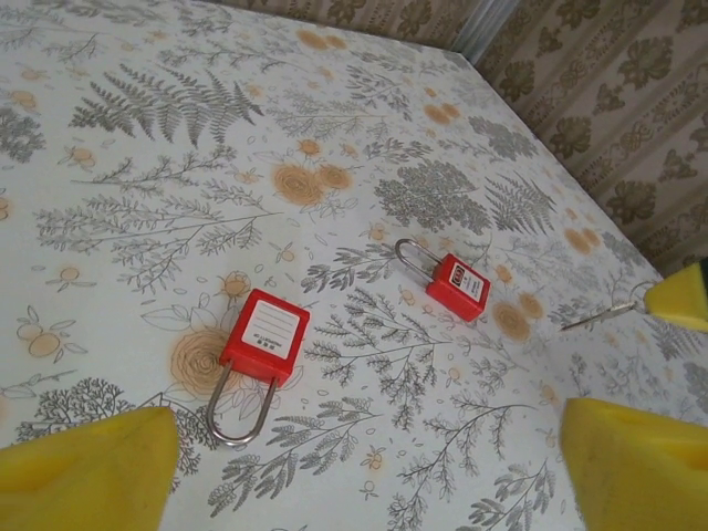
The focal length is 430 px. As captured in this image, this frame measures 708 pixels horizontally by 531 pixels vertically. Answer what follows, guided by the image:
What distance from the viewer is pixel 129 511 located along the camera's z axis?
73 millimetres

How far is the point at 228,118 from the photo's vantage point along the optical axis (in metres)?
0.369

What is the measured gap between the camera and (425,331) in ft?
1.076

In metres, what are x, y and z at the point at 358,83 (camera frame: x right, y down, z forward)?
(0.001, -0.219, 0.515)

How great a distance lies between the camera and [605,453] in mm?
72

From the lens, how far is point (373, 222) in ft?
1.231

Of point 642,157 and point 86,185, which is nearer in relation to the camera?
point 86,185

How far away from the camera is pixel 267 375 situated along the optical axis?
0.240m

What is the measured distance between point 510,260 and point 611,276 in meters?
0.173

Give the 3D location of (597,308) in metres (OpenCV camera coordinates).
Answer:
(0.259, 0.045, 0.462)

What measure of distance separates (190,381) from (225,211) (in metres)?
0.128

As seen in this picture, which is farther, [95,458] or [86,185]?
[86,185]

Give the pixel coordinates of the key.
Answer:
(603, 315)

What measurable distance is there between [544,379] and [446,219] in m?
0.172

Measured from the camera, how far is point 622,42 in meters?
0.615

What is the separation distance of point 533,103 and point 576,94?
73 millimetres

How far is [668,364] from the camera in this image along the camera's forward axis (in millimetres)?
459

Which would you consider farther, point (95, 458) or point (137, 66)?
point (137, 66)
